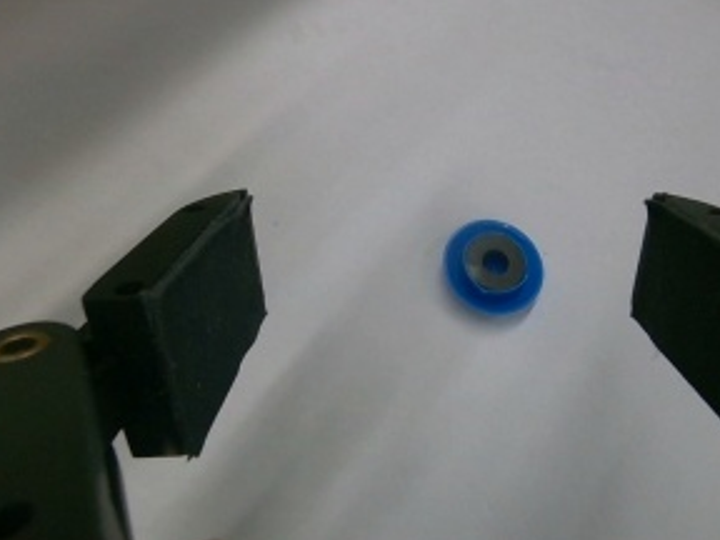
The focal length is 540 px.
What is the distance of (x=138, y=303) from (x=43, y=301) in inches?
3.53

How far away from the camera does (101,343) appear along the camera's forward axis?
7.8 centimetres

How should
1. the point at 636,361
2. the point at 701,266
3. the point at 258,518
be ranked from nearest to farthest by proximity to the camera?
the point at 701,266 < the point at 258,518 < the point at 636,361

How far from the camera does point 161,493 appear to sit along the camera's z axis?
0.131 m

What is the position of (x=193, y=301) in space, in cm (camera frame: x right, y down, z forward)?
(-2.5, 0.5, 8.6)

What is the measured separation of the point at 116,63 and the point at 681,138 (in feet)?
0.635

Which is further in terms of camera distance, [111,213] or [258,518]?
[111,213]

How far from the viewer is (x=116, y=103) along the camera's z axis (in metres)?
0.174

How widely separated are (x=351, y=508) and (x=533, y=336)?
0.068m

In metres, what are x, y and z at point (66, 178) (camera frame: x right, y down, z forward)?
(-0.082, -0.026, 0.163)

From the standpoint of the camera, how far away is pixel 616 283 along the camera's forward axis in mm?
160

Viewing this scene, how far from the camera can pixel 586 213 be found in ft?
0.556

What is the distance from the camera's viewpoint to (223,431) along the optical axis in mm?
137

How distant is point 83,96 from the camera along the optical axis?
6.87 inches

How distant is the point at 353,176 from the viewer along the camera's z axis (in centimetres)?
16.9

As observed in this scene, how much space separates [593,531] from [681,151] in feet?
0.436

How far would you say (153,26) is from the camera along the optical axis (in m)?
0.188

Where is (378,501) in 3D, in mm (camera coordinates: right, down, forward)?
(5, 57, 132)

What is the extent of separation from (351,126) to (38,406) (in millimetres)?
132

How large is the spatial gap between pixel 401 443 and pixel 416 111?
107mm

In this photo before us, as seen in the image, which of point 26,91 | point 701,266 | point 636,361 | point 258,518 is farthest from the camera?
point 26,91

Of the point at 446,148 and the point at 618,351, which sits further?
the point at 446,148

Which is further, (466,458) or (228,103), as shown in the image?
(228,103)
